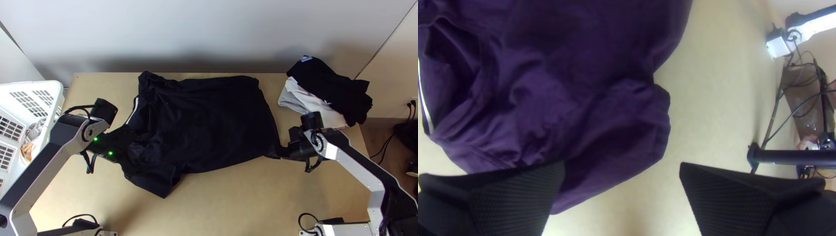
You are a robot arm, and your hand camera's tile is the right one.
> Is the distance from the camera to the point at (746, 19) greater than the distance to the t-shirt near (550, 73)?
Yes
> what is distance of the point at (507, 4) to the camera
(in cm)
19.8 cm
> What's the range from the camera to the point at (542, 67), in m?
0.212 m
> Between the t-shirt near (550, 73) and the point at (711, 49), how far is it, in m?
0.283 m
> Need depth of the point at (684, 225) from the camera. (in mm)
275 mm
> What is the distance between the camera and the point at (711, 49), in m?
0.328 m
